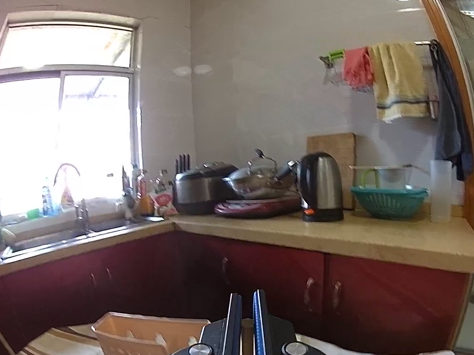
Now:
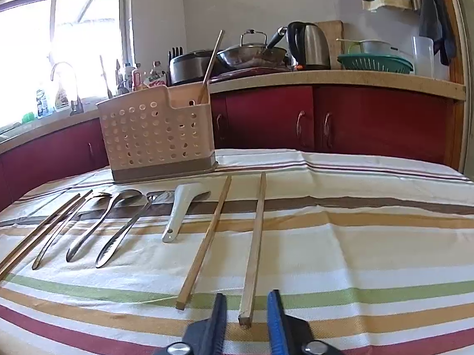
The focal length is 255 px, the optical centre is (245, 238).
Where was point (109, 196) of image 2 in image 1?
out of view
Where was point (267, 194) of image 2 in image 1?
out of view
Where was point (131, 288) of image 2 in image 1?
out of view
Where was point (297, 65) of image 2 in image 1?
[308, 210]
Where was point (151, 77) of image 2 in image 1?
[157, 189]
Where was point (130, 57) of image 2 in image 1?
[137, 155]
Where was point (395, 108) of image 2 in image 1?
[409, 283]
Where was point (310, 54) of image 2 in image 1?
[322, 195]
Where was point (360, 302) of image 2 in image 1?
out of view
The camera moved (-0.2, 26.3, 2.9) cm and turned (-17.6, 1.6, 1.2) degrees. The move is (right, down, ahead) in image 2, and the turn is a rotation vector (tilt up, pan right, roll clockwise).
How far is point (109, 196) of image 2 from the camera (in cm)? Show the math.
Match in image 1: out of view, so can't triangulate
Depth by eye ≈ 32.3 cm
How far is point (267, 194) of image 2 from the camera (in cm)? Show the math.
Match in image 1: out of view, so can't triangulate
Depth by eye ≈ 27.7 cm
